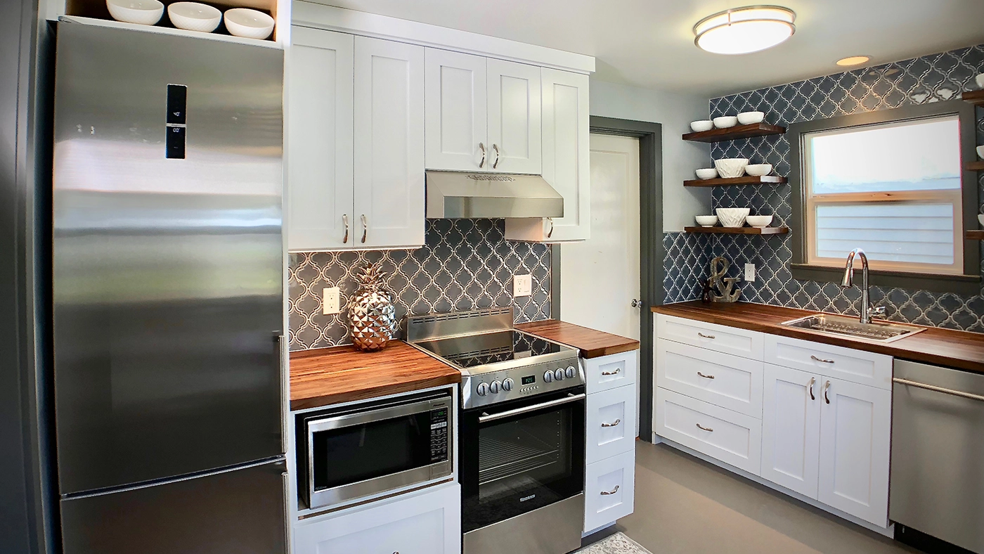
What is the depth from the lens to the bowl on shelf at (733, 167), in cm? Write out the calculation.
Opposite edges: (714, 163), (748, 162)
Physical size across the line of sight ≈ 21.8 cm
Size in pixels = √((748 - 714)² + (163 - 162)²) = 34 px
Focal length ≈ 560 px
Depth = focal length · physical size / size in pixels = 560 · 21.8 / 34 = 359.1 cm
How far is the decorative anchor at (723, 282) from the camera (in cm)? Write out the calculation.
Opposite edges: (724, 257), (724, 302)
Physical size across the line of sight ≈ 30.8 cm
Size in pixels = 302 - 257 = 45 px
Depth = focal length · physical size / size in pixels = 560 · 30.8 / 45 = 383.3 cm
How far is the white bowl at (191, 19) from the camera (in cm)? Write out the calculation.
Opposite edges: (167, 11), (221, 19)
Physical size across the line of sight ≈ 16.3 cm
Size in pixels = √((221 - 167)² + (19 - 11)²) = 55 px
Depth = focal length · physical size / size in pixels = 560 · 16.3 / 55 = 166.0 cm
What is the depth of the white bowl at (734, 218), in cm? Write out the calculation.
Opposite edges: (715, 211), (750, 211)
Physical size across the line of sight ≈ 22.0 cm
Size in pixels = 750 - 715 = 35 px
Depth = focal length · physical size / size in pixels = 560 · 22.0 / 35 = 352.0 cm
